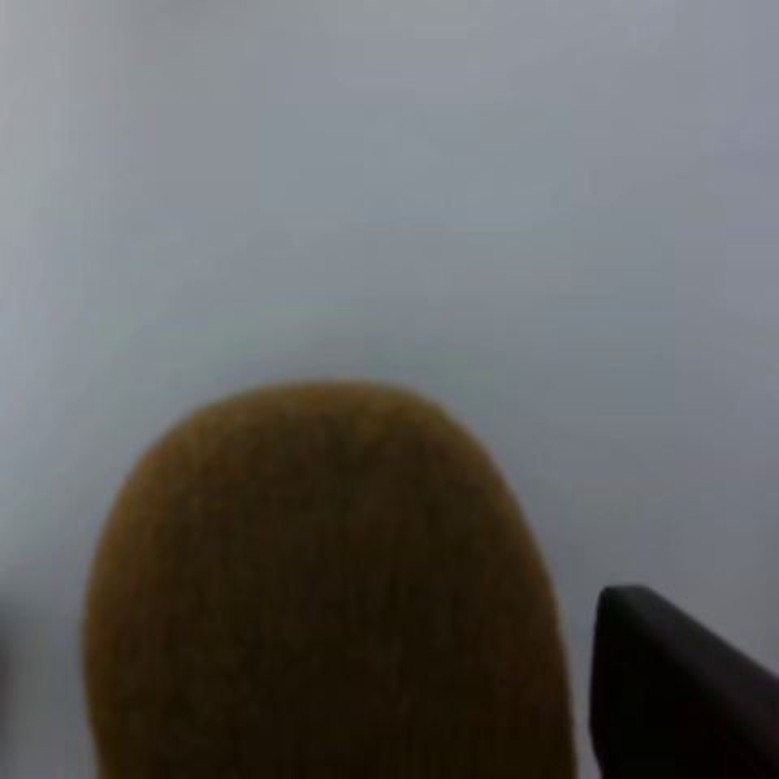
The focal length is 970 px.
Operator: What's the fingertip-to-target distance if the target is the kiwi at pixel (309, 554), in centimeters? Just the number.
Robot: 2.3
